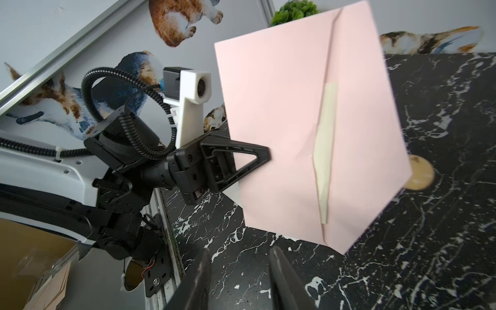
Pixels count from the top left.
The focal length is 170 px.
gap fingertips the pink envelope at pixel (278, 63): 5.6 in
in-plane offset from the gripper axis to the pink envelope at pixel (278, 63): right 1.2 in, up 3.5 in
